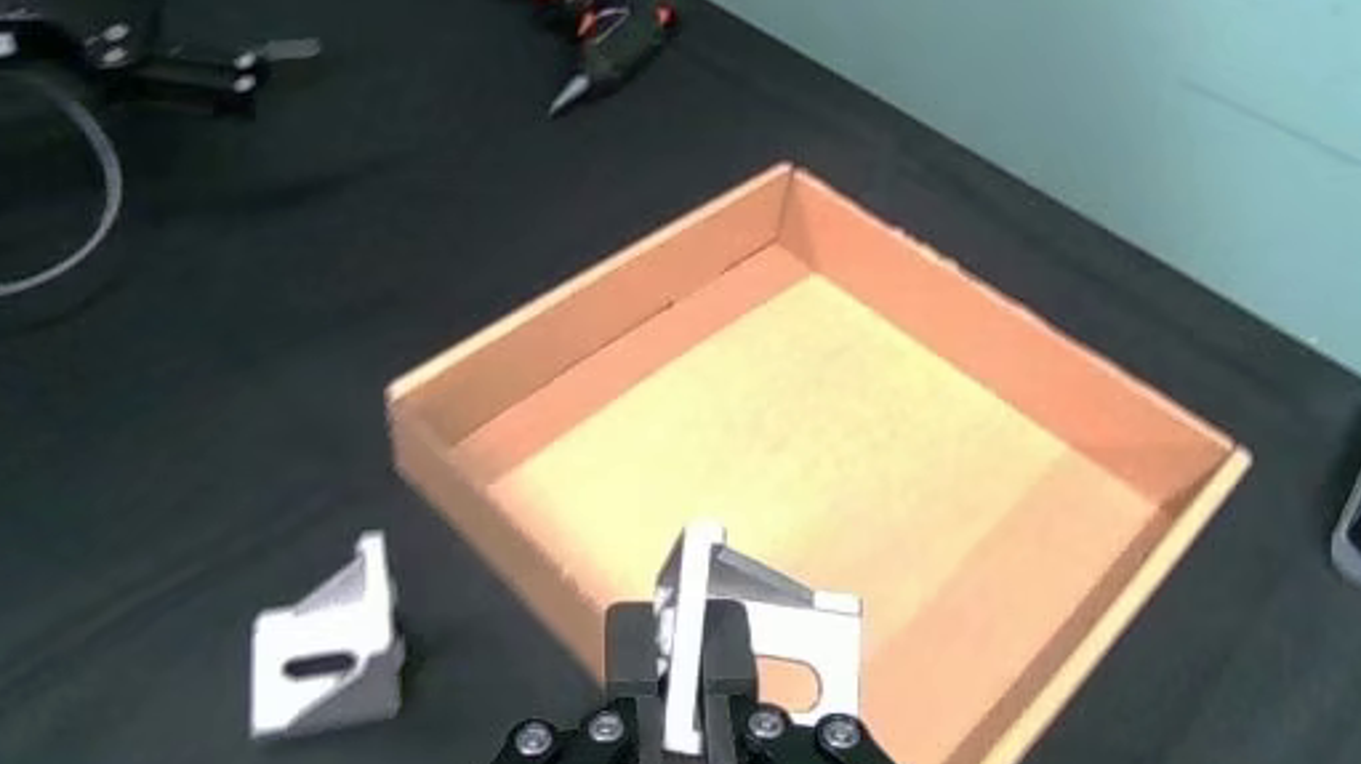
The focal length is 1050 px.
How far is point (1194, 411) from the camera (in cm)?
41.0
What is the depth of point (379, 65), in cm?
54.6
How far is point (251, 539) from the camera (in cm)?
33.4
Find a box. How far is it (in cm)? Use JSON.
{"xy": [784, 371], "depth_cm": 40.5}
